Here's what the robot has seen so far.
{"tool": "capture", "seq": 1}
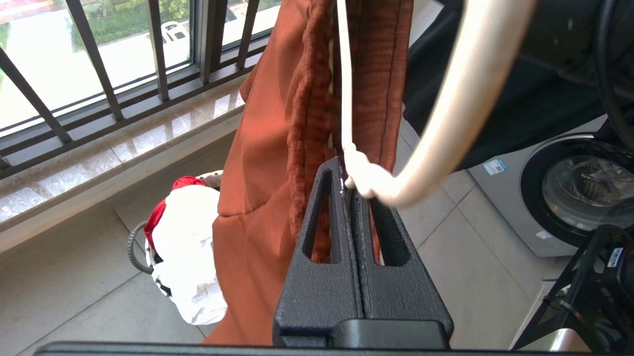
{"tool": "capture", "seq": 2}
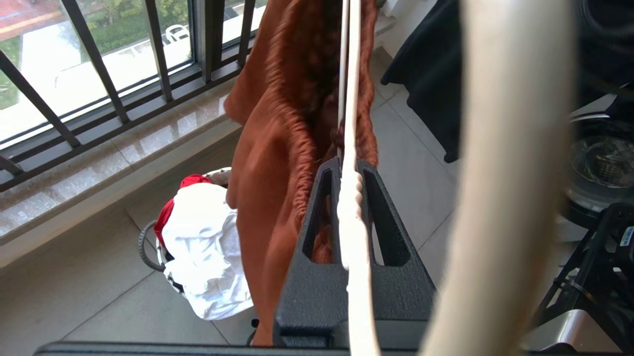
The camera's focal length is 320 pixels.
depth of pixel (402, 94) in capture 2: 1.664 m
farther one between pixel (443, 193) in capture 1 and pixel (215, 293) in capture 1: pixel (443, 193) in capture 1
